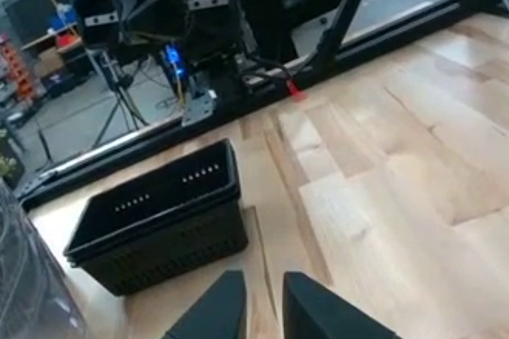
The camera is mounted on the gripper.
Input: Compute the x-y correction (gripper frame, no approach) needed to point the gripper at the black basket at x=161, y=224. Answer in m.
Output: The alignment correction needed for the black basket at x=161, y=224 in the tool frame is 0.058 metres left and 0.097 metres down.
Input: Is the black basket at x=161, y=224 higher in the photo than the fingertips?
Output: Yes.
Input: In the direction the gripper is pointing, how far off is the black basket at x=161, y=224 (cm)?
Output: Along the gripper's pointing direction, the black basket at x=161, y=224 lies ahead of the fingertips by 27.9 centimetres.
